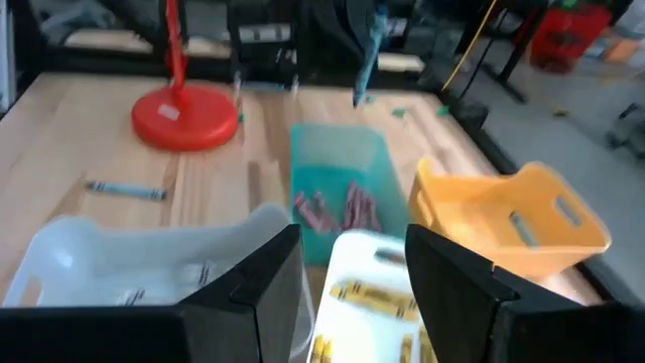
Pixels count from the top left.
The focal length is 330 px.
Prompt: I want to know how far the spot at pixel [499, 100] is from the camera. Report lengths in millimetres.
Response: ~2774 millimetres

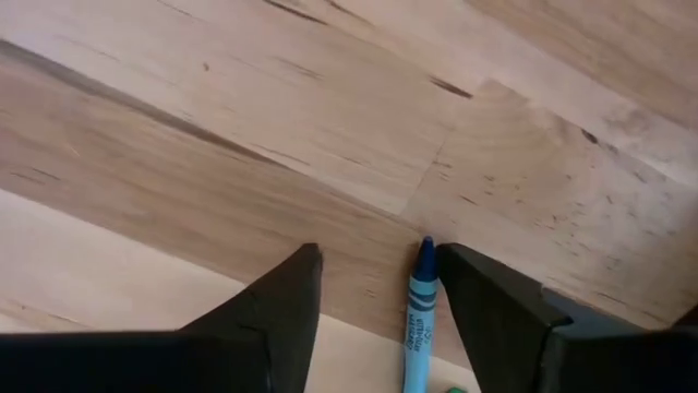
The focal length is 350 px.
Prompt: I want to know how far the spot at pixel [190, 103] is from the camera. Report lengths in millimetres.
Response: ~90 millimetres

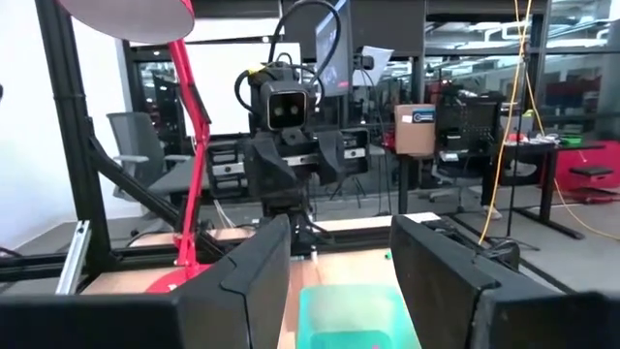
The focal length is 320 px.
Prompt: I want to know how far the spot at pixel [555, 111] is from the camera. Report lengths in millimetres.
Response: ~3876 millimetres

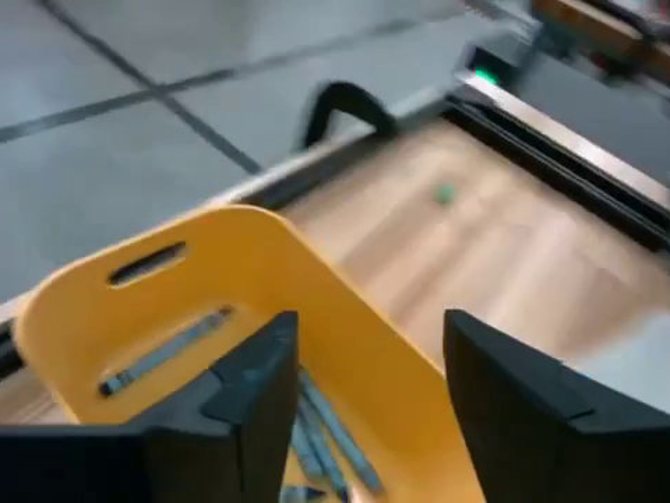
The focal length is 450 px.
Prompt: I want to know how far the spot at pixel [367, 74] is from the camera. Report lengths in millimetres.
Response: ~2531 millimetres

